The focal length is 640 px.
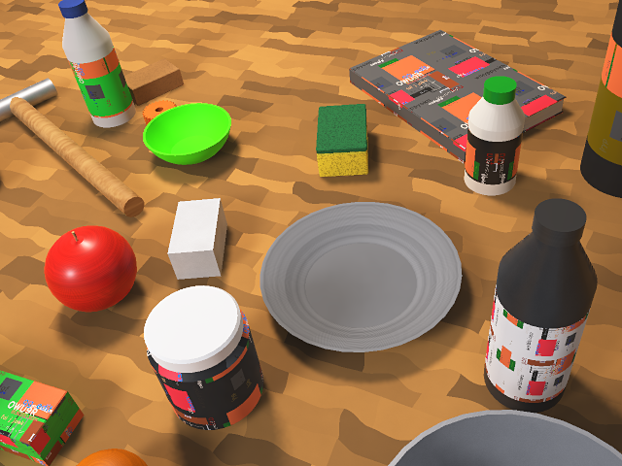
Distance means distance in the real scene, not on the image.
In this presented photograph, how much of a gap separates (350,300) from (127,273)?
0.672ft

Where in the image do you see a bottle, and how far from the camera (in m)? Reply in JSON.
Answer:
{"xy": [494, 139], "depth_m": 0.618}

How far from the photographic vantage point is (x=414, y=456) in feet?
1.279

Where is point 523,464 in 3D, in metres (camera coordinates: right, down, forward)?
(0.142, 0.155, 0.424)

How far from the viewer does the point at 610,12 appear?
0.916 metres

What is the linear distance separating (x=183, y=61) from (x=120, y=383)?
0.551 meters

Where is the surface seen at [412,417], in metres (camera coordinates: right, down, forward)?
(0.079, 0.144, 0.497)

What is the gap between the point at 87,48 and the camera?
2.503ft

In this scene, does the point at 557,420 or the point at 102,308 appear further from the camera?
the point at 102,308

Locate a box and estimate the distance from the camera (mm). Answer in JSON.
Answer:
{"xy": [154, 81], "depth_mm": 865}

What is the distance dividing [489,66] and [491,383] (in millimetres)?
461

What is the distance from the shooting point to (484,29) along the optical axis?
918 mm

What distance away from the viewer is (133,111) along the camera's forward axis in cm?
85.1

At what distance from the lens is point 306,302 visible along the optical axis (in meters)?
0.585

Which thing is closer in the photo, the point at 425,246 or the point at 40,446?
the point at 40,446

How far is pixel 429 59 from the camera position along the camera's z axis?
32.85 inches

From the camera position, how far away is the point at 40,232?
0.703 metres

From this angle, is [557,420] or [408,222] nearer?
[557,420]

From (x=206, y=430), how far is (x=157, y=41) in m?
0.689
